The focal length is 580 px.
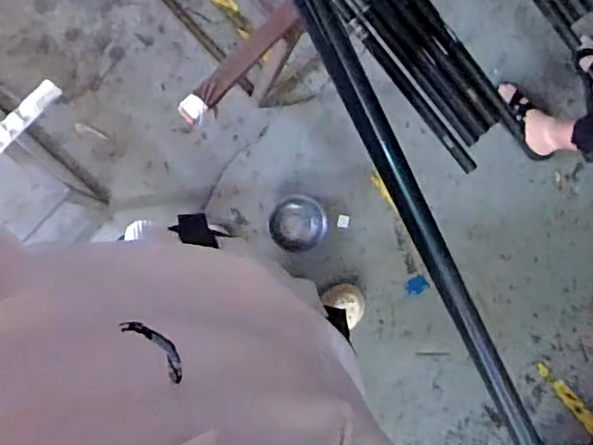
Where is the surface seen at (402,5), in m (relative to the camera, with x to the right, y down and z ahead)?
(0.162, -0.332, 0.882)

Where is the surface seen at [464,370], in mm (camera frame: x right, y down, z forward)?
(425, 374, 1459)

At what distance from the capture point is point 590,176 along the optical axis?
4.808 feet

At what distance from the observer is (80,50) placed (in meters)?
1.332

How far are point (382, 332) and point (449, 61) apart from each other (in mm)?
757

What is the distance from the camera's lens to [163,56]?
134.7 centimetres

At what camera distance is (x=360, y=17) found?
2.905 ft

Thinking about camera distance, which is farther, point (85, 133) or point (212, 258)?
point (85, 133)

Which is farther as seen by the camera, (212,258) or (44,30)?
(44,30)

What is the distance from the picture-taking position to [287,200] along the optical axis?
1385 mm

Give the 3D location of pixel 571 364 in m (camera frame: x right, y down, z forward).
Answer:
(0.705, 0.366, 1.477)

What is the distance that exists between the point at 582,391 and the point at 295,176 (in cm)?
91.9

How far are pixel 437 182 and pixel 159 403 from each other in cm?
129.9

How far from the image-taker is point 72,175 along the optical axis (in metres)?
1.322

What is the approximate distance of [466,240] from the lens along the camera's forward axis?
1.467 metres

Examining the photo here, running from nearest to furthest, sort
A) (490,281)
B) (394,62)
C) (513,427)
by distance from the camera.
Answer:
(513,427) < (394,62) < (490,281)

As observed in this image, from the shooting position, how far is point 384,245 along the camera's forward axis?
1.436m

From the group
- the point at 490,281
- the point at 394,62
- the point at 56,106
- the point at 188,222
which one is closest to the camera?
the point at 188,222

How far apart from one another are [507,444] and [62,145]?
1.303 m

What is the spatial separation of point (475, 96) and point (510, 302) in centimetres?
71.3

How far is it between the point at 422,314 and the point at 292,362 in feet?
3.731

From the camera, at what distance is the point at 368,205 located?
1.429 m

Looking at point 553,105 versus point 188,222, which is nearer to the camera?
point 188,222
